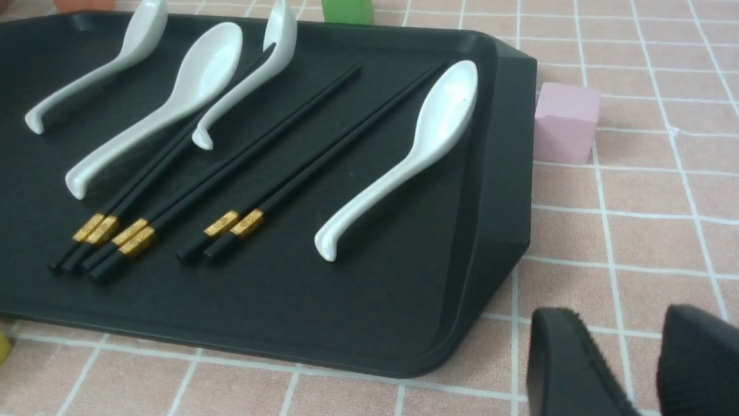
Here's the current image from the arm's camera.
> What's the depth of pixel (496, 135) in this frame?
35.1 cm.
> Pixel (137, 129): how much farther than pixel (352, 393)?
13.5 cm.
> the depth at the chopsticks at (252, 150)? Answer can't see it if you can't see it.
40.8 cm.
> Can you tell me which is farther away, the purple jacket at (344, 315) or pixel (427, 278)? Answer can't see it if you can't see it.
can't see it
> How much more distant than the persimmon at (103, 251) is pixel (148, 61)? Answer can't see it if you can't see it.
can't see it
